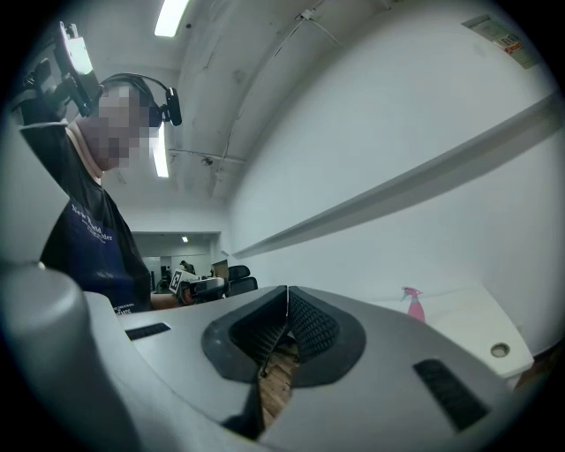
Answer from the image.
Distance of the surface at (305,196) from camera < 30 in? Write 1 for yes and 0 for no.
0

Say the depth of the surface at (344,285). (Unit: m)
0.974 m

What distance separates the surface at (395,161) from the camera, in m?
0.569 m

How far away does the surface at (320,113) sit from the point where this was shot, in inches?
38.8 in

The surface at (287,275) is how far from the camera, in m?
1.580 m

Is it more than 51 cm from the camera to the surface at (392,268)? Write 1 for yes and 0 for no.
1

